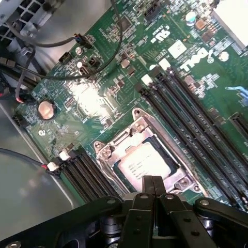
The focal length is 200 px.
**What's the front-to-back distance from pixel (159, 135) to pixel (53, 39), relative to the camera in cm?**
4.2 centimetres

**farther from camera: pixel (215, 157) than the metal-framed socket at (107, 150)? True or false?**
False

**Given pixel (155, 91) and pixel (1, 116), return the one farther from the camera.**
Pixel (1, 116)

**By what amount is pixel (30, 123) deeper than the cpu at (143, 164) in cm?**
4.5 centimetres

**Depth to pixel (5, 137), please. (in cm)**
22.0 centimetres

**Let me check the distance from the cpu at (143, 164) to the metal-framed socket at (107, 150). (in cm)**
4.0 centimetres

